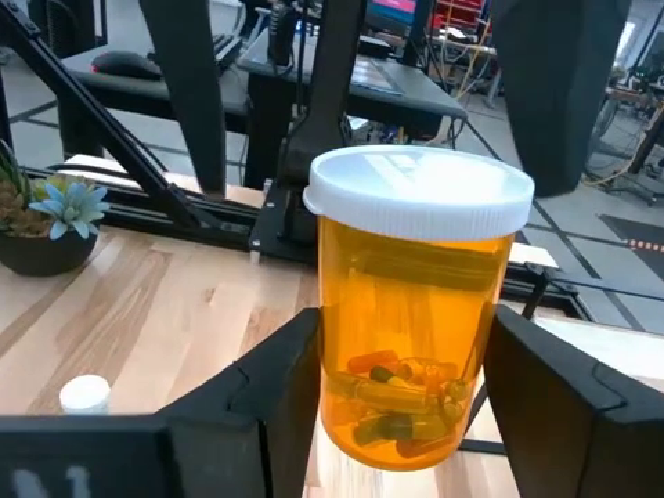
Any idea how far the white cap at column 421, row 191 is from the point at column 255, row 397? 0.045 meters.
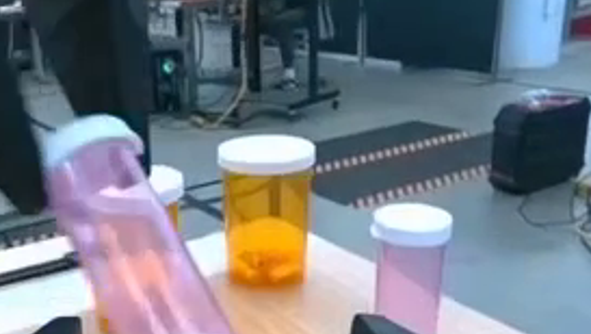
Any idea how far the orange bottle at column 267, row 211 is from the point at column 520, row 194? 3.277 meters.
